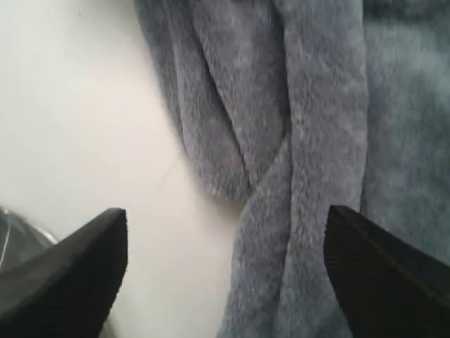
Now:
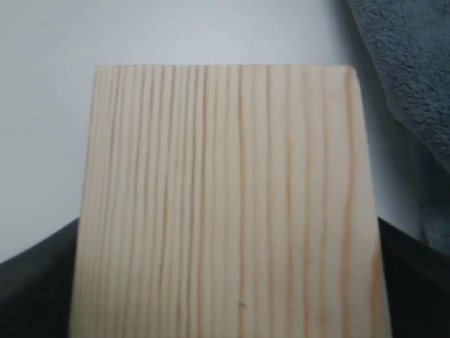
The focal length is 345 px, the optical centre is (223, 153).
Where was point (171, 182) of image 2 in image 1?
out of view
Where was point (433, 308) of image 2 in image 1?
on the gripper
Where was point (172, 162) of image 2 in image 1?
out of view
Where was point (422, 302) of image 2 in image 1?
on the gripper
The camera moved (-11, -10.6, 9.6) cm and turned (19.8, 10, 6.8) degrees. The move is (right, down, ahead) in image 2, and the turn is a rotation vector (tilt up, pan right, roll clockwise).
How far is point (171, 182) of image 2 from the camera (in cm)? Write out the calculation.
Same point in image 1: out of view, so can't triangulate
Depth ≈ 7.5 cm
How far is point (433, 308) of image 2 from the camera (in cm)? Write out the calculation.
Same point in image 1: it moves with the camera, so can't triangulate
Depth ≈ 6.0 cm
